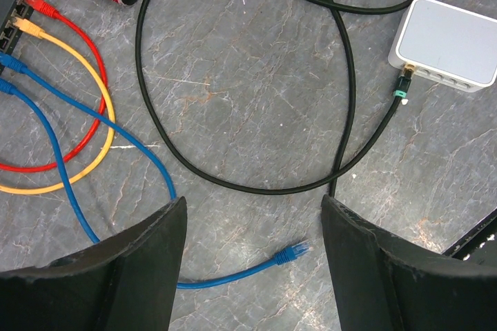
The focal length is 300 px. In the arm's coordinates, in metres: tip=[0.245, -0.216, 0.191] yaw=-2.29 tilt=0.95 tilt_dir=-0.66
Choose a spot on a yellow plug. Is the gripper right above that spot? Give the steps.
Yellow plug: at (27, 27)
Where the gripper would land: (269, 195)
Offset right in the image ≈ -0.268 m
Offset up in the image ≈ 0.186 m
Image right, in the arm's axes = (cos(yaw), sin(yaw)) = (cos(-2.29), sin(-2.29)) = (-0.659, -0.752)
Image up, in the arm's axes = (-sin(yaw), cos(yaw)) = (0.752, -0.659)
Move = offset right * image right + offset up * image up = -0.268 * (-0.659, -0.752) + 0.186 * (0.752, -0.659) = (0.316, 0.079) m
Goal = tip + move = (0.245, -0.216) + (0.316, 0.079) = (0.561, -0.137) m
Length of the move = sqrt(0.316^2 + 0.079^2) = 0.326 m
Lined up (within 0.02 m)? 0.326 >= 0.02, so no
